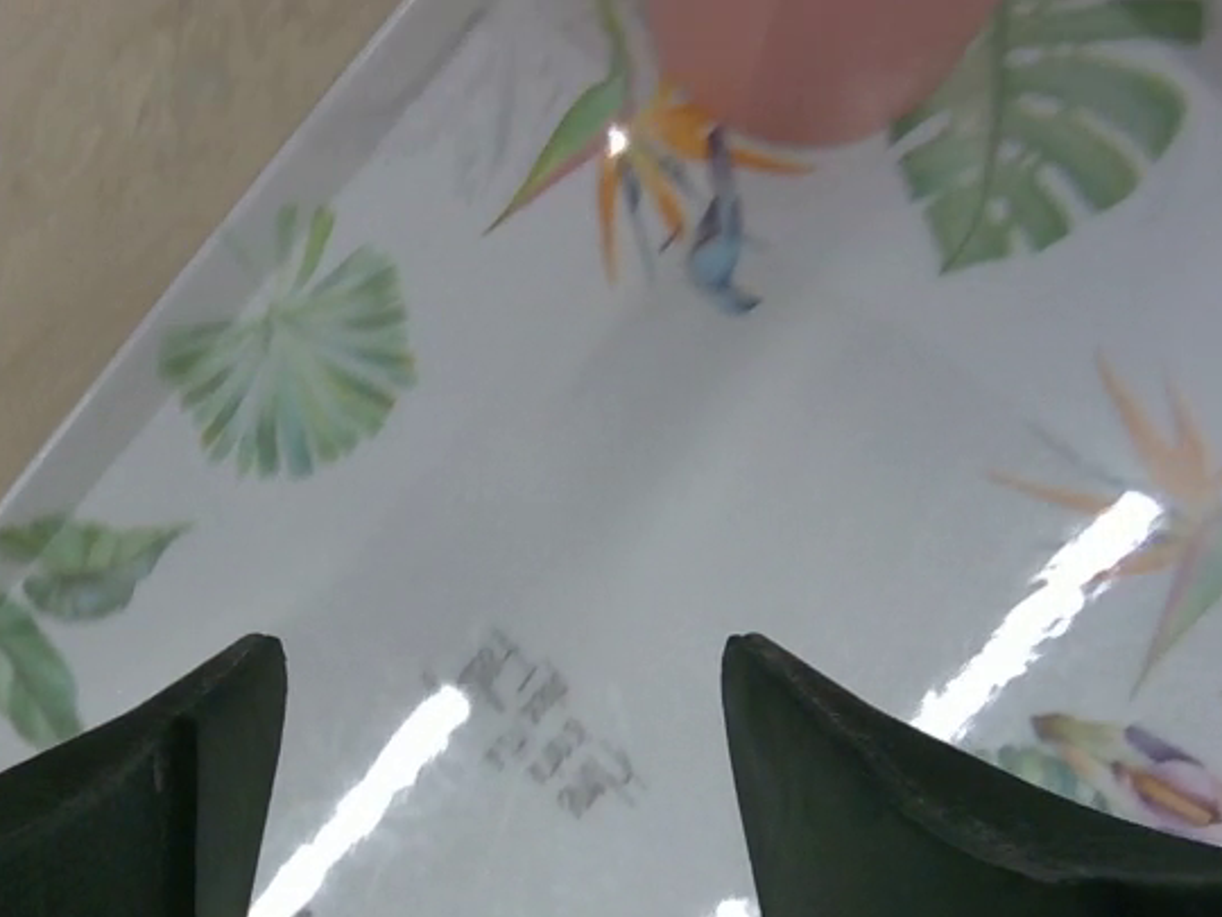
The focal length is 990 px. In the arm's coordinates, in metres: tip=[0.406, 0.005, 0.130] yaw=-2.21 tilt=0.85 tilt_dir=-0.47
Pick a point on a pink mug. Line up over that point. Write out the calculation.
Pink mug: pixel (804, 69)
Spot straight below the gripper: (587, 588)
Offset right in the picture ≈ 0.051 m
Offset up in the picture ≈ 0.120 m
Picture right, in the arm's axes = (cos(yaw), sin(yaw)) = (cos(-2.21), sin(-2.21)) = (-0.597, -0.803)
Picture up, in the arm's axes = (-sin(yaw), cos(yaw)) = (0.803, -0.597)
Move = offset right × picture right + offset up × picture up = 0.051 × (-0.597, -0.803) + 0.120 × (0.803, -0.597) = (0.066, -0.113) m
Target = tip + move = (0.406, 0.005) + (0.066, -0.113) = (0.472, -0.108) m
Distance to move = √(0.066² + (-0.113)²) = 0.131 m
Lined up before moving (within 0.02 m)? 0.131 ≥ 0.02, so no
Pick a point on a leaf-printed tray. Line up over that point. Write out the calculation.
Leaf-printed tray: pixel (598, 386)
Spot straight below the gripper: (587, 588)
Offset right in the picture ≈ 0.003 m
Offset up in the picture ≈ 0.052 m
Picture right, in the arm's axes = (cos(yaw), sin(yaw)) = (cos(-2.21), sin(-2.21)) = (-0.597, -0.803)
Picture up, in the arm's axes = (-sin(yaw), cos(yaw)) = (0.803, -0.597)
Move = offset right × picture right + offset up × picture up = 0.003 × (-0.597, -0.803) + 0.052 × (0.803, -0.597) = (0.040, -0.033) m
Target = tip + move = (0.406, 0.005) + (0.040, -0.033) = (0.446, -0.028) m
Distance to move = √(0.040² + (-0.033)²) = 0.052 m
Lined up before moving (within 0.02 m)? 0.052 ≥ 0.02, so no
